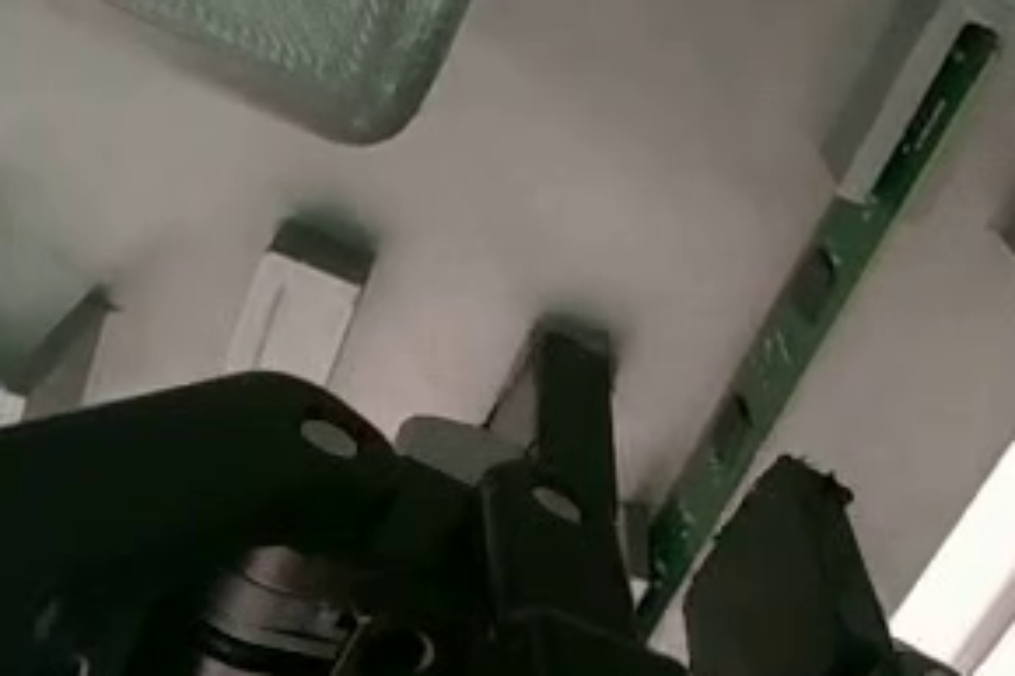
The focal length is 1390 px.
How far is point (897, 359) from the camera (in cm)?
24.8
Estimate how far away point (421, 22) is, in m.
0.092
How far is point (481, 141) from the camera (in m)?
0.230
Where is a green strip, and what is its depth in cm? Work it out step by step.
Position in the image: (855, 229)
Edges: (651, 573), (975, 24)
Size in the image = sqrt((975 - 651)^2 + (573 - 24)^2) = 637 px
True size ≈ 10.8 cm
Depth = focal length * true size / size in the image = 1390 * 10.8 / 637 = 23.6 cm
